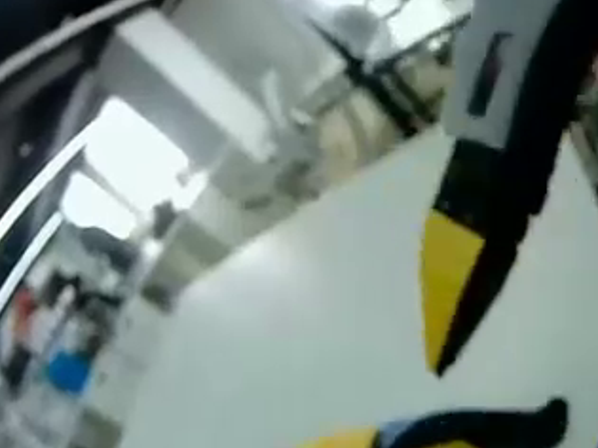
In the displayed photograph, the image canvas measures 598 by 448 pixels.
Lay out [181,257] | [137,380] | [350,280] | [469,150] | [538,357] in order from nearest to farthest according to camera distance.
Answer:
[469,150] → [538,357] → [350,280] → [137,380] → [181,257]

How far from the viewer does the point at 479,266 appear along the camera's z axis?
0.102 m

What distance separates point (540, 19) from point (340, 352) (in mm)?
462

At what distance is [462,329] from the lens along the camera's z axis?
0.112 meters

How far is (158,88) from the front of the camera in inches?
167.67

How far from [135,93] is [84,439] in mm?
3970

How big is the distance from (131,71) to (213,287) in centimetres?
405.5

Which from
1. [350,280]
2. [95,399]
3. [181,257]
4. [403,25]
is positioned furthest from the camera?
[181,257]

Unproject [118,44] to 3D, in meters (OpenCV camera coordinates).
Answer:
(-2.123, -2.023, 3.953)

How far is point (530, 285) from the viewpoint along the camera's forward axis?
32.7cm

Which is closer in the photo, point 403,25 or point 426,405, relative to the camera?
point 426,405

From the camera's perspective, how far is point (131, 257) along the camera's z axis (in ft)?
13.973

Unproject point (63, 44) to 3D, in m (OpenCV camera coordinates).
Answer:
(-2.398, -1.767, 3.212)

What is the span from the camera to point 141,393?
1.012m

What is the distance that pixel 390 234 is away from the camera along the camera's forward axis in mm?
577

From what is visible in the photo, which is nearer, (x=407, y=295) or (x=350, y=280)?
(x=407, y=295)

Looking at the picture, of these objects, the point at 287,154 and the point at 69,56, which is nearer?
the point at 287,154

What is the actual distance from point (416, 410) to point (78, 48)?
459.1 centimetres

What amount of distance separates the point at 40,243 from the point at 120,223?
5.068 feet

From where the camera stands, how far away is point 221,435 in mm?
569

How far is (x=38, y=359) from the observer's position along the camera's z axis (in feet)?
15.928

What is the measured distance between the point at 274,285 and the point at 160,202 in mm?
2654

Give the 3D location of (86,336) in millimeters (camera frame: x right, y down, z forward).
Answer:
(-1395, 667, 2267)
